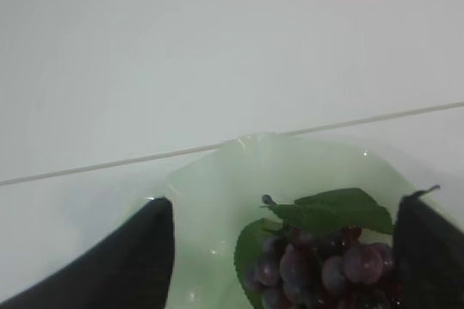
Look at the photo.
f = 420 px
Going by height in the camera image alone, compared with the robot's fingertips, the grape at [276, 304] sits lower.
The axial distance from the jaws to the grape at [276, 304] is 8 cm.
